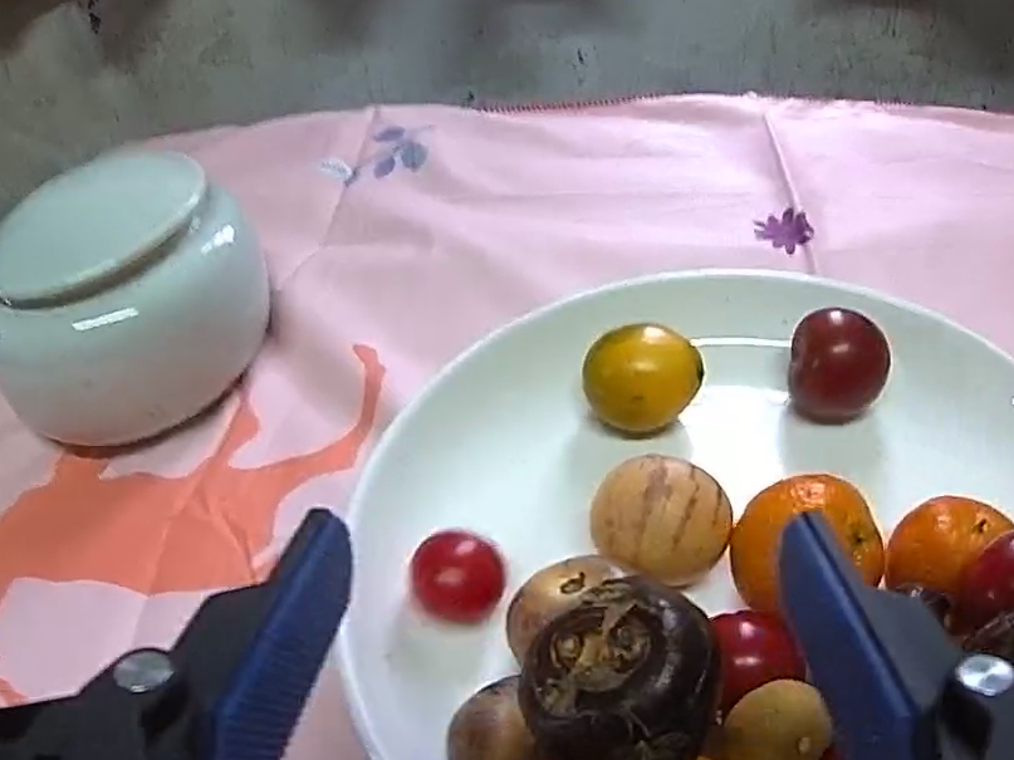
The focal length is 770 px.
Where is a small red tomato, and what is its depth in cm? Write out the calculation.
Pixel: (456, 574)
Edge pixels: (407, 577), (507, 577)
Apparent span = 507 − 407 = 100 px
Real span ≈ 2.8 cm
Depth = focal length × real span / apparent span = 770 × 2.8 / 100 = 21.6 cm
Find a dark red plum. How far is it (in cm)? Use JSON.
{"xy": [839, 364], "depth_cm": 25.9}
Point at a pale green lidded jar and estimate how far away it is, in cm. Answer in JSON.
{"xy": [123, 302], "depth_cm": 25.2}
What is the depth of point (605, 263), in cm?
35.2
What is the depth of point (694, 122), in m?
0.467
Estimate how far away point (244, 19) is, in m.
0.850
